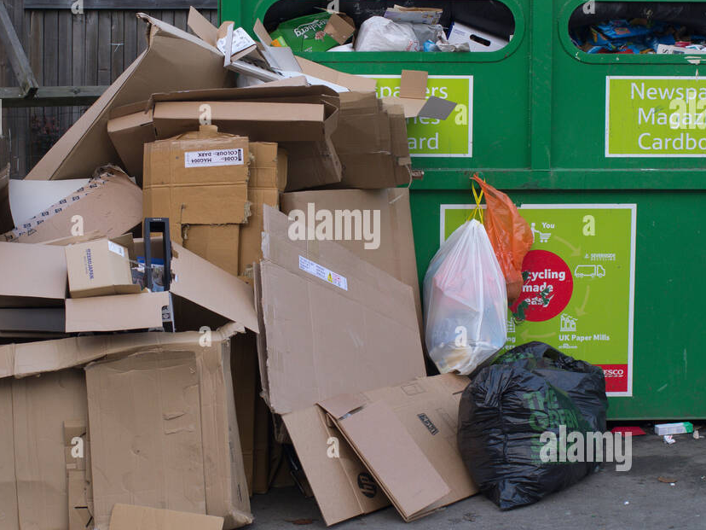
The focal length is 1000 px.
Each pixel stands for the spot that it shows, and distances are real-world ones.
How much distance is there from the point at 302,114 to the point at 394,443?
1.13 meters

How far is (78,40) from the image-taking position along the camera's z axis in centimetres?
616

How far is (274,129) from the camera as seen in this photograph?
135 inches

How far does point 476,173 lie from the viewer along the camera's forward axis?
3.92 metres

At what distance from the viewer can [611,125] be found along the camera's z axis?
3.99 m

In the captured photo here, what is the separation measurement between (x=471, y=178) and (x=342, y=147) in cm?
58

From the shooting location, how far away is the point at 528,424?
323 centimetres

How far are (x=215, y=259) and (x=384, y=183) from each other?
0.75 meters

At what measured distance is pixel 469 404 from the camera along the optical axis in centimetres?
332

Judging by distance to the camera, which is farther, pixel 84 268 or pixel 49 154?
pixel 49 154

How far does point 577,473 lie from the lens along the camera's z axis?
3.43 meters

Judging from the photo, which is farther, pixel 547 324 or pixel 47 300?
pixel 547 324

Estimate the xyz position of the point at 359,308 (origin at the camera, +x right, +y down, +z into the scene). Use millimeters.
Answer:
(22, 153, 3512)

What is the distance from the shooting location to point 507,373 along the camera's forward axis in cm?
332

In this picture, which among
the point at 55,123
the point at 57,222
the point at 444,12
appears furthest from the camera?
the point at 55,123

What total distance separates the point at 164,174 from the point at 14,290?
2.14 ft

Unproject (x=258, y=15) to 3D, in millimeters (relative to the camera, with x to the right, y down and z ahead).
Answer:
(-370, -977, 3921)

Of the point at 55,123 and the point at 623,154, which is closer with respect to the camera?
the point at 623,154

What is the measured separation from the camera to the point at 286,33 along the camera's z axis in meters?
4.05

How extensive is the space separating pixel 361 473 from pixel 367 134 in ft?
3.99

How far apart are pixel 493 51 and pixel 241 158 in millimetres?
1214

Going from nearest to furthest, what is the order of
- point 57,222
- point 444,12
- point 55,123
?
point 57,222
point 444,12
point 55,123

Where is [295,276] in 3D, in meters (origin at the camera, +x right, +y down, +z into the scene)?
(-0.19, 0.04, 3.32)
